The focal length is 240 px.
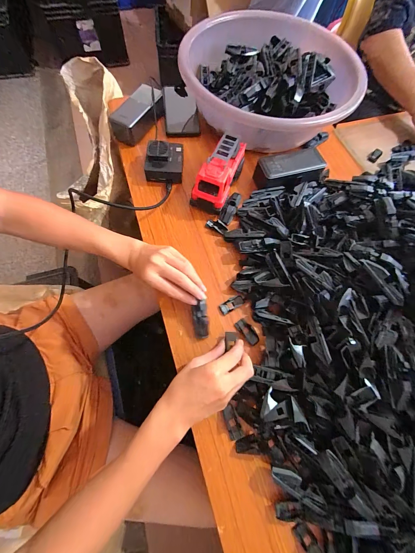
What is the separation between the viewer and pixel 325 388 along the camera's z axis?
329mm

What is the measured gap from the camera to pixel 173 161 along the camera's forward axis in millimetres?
459

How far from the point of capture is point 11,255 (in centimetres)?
110.0

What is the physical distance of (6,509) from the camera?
39.9 cm

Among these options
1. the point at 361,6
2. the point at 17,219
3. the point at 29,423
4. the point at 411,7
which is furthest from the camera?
the point at 361,6

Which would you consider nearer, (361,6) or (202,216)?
(202,216)

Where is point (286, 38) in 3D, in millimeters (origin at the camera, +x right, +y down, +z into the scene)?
(178, -537, 506)

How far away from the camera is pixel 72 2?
4.406 feet

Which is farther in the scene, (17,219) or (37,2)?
(37,2)

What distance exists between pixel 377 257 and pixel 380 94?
2.382 ft

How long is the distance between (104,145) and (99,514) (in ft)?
1.881

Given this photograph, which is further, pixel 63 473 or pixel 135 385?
pixel 135 385

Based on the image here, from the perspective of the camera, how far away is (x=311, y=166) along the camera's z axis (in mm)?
452

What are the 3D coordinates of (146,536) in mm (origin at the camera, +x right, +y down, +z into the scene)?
(-194, 821, 839)

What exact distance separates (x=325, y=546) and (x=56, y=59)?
8.607 feet

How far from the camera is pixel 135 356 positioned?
71.9cm

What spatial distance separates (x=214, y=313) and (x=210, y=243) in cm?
12.5

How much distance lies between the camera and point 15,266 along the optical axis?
1087 mm

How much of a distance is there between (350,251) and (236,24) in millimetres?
559

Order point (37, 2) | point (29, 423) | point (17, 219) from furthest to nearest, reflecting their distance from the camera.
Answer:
point (37, 2) > point (29, 423) > point (17, 219)

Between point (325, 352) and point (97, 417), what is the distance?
0.445 metres

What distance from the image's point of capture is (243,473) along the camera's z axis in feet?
1.086

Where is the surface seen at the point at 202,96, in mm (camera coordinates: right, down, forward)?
(-10, -332, 419)
